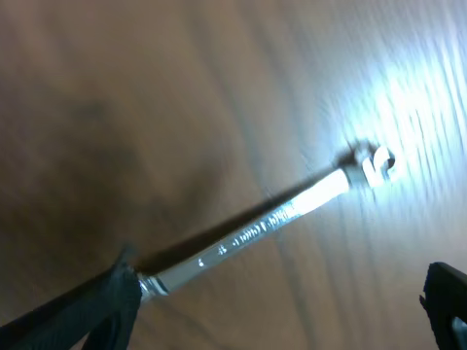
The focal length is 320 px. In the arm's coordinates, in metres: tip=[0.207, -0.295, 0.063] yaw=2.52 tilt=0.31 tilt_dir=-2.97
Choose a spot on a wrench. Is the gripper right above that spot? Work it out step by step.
Wrench: at (273, 216)
Where the gripper would land: (248, 210)
Error right in the picture ≈ 0.012 m
Error up in the picture ≈ -0.001 m
Picture right, in the arm's axes = (cos(yaw), sin(yaw)) = (cos(2.52), sin(2.52)) = (-0.813, 0.582)
Picture up, in the arm's axes = (-sin(yaw), cos(yaw)) = (-0.582, -0.813)
Move = error right · picture right + error up · picture up = 0.012 · (-0.813, 0.582) + (-0.001) · (-0.582, -0.813) = (-0.009, 0.008) m
Goal = tip + move = (0.207, -0.295) + (-0.009, 0.008) = (0.198, -0.287) m
Length of the move = √((-0.009)² + 0.008²) = 0.012 m
Lined up (within 0.02 m)? 0.012 < 0.02, so yes
